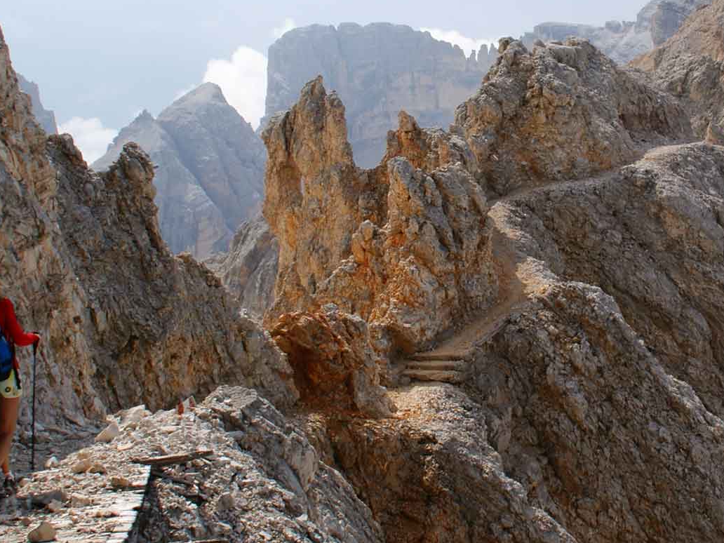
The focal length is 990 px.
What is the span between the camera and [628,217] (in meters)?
23.0

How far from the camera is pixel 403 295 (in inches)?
751

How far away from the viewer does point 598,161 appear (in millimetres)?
25636

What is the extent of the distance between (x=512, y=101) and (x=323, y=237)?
642 centimetres

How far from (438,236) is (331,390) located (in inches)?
209

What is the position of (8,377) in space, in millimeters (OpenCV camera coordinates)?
(-2696, 816, 8207)

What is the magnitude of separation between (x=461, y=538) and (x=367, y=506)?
1.64 meters

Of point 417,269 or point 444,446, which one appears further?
point 417,269

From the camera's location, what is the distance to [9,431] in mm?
8137

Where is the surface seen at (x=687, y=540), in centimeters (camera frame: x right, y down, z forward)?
(534, 443, 1574)

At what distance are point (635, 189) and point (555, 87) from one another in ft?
15.0

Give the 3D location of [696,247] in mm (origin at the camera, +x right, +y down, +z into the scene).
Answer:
(7824, -561, 22337)

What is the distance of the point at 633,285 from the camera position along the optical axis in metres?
21.5

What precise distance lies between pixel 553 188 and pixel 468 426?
1052 centimetres

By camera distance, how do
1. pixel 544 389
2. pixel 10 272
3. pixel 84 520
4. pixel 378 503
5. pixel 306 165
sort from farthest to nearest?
pixel 306 165 > pixel 544 389 > pixel 378 503 > pixel 10 272 > pixel 84 520

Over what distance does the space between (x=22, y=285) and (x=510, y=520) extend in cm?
711

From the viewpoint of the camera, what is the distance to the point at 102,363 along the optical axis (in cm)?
1424

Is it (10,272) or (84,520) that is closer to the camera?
(84,520)

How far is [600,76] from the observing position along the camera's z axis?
30.3m

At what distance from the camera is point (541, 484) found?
52.2 ft

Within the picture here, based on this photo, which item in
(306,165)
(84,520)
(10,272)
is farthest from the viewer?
(306,165)

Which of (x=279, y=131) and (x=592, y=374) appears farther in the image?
(x=279, y=131)

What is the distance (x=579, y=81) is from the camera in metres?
28.0
